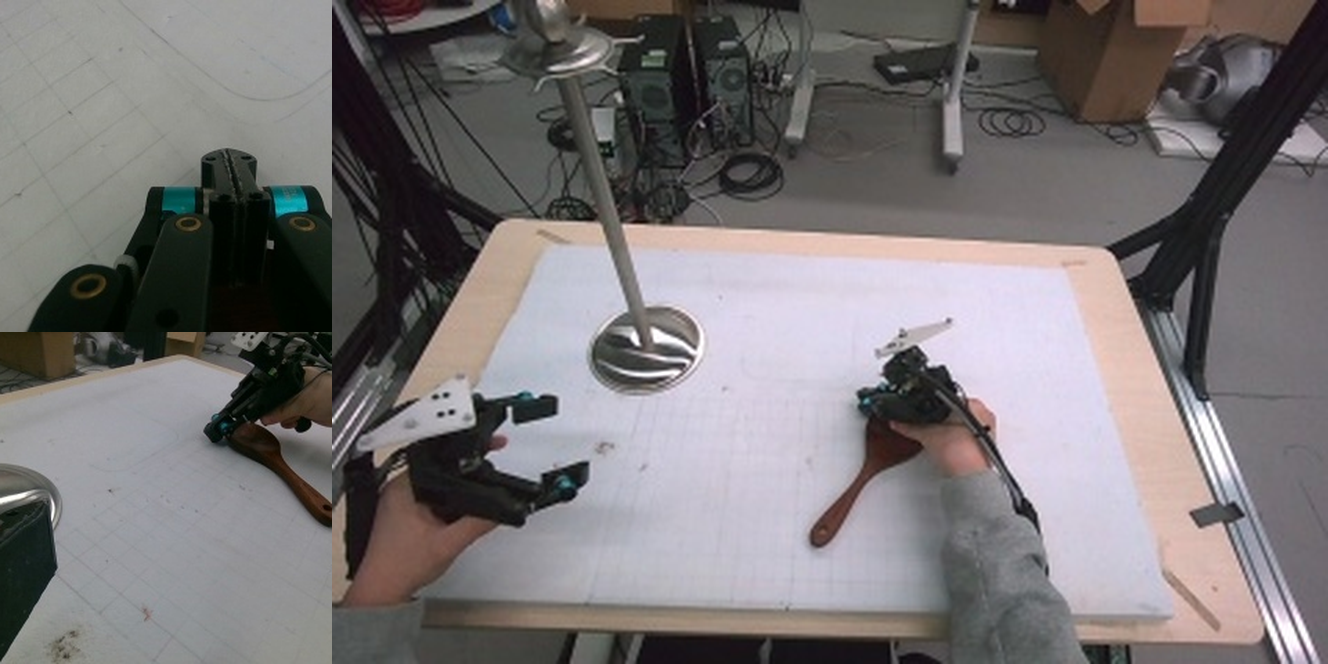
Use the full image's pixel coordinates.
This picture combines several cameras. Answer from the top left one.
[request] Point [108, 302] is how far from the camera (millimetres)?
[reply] Approximately 53 millimetres.
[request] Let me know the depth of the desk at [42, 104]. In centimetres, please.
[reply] Approximately 14.1 centimetres.
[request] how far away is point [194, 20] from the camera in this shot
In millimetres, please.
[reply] Approximately 146 millimetres.
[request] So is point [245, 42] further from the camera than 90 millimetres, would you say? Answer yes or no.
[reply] Yes.
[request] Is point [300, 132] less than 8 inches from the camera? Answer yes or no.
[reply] Yes.
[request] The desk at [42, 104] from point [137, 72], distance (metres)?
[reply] Approximately 0.045 metres.
